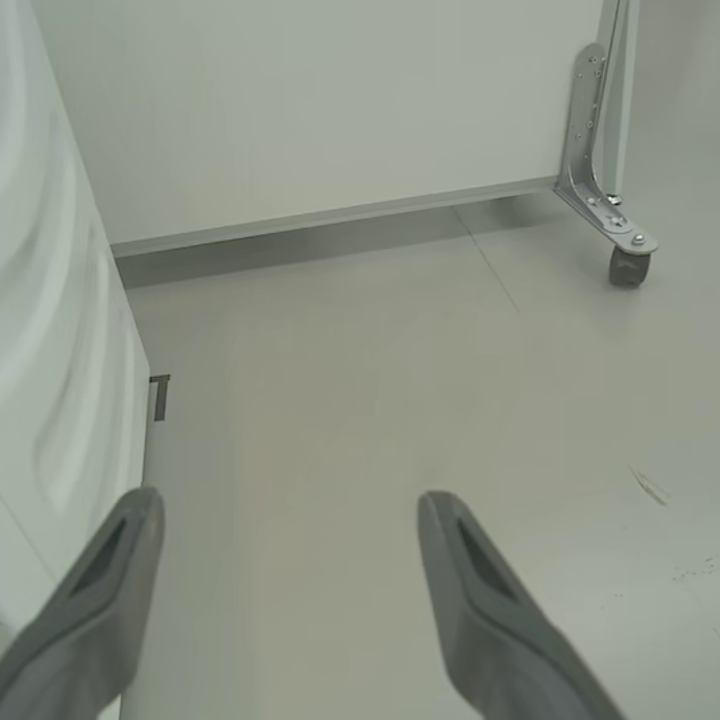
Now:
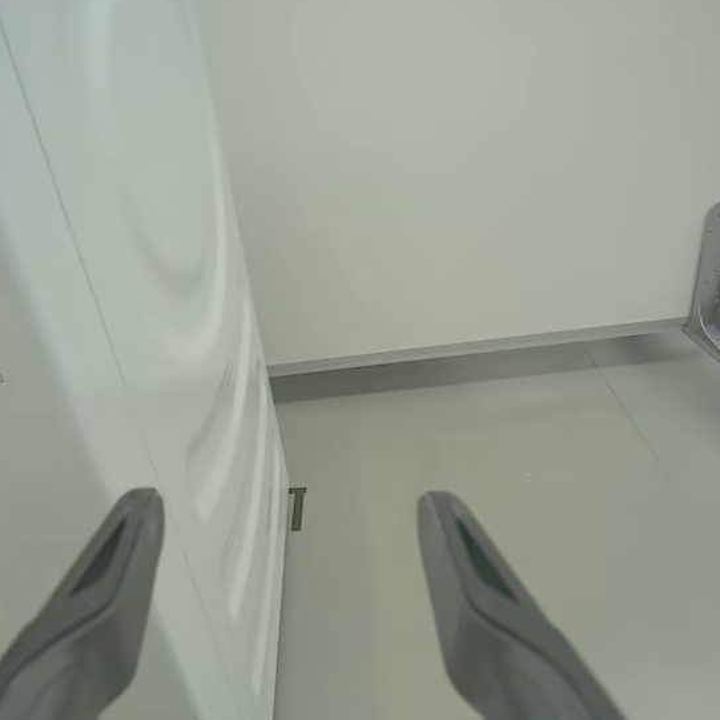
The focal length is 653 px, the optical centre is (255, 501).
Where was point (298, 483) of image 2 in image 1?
[160, 371]
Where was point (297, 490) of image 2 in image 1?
[159, 378]
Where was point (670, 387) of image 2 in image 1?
[540, 252]
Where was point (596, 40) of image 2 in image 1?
out of view
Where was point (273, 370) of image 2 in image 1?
[120, 249]
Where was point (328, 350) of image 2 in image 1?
[185, 221]
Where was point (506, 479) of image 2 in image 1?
[377, 354]
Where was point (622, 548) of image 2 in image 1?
[490, 416]
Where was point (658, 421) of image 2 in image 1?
[528, 286]
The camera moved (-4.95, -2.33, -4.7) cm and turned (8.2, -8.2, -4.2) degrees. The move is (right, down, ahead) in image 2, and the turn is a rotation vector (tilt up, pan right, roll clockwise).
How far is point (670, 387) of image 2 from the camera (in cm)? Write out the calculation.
In image 1: (540, 252)
Lens distortion: too large to triangulate
Depth by eye ~ 91.6 cm
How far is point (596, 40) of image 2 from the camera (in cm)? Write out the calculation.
In image 1: out of view, so can't triangulate
Depth by eye ~ 71.8 cm
